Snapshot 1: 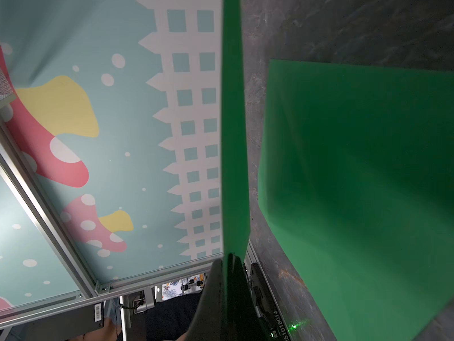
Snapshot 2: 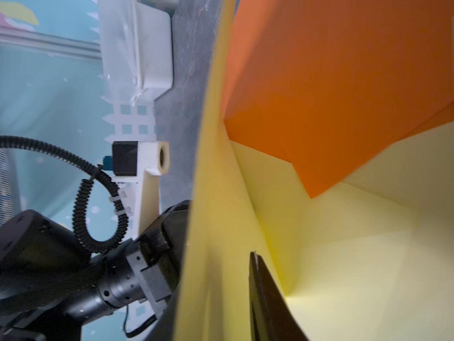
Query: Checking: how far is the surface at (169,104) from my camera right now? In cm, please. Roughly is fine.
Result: 46 cm
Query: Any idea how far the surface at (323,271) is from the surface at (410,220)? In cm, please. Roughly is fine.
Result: 7 cm
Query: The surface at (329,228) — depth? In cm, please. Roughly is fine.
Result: 13 cm
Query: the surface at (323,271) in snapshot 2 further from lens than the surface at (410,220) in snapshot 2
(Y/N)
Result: Y
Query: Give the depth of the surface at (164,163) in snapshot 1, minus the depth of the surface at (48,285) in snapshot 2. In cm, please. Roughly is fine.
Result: 29 cm
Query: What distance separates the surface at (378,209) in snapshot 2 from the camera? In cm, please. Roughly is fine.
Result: 11 cm
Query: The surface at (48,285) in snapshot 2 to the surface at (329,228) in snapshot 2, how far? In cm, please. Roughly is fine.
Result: 22 cm
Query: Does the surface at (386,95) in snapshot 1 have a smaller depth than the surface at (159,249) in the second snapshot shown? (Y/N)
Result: Y
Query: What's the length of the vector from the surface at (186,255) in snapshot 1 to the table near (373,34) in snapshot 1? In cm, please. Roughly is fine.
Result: 65 cm
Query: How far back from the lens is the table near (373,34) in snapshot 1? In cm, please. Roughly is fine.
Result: 10 cm
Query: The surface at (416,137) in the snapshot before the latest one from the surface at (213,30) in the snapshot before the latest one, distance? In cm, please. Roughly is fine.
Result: 36 cm
